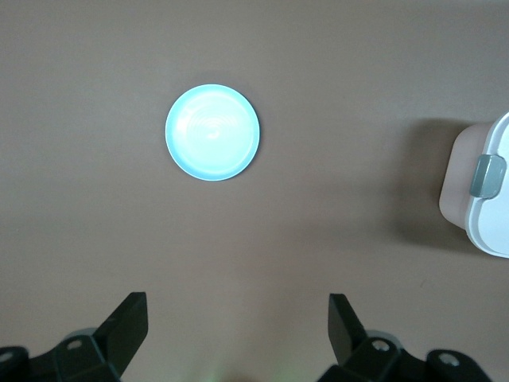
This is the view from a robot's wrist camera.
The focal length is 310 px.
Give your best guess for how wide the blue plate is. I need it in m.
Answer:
0.184
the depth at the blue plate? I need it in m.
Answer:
0.605
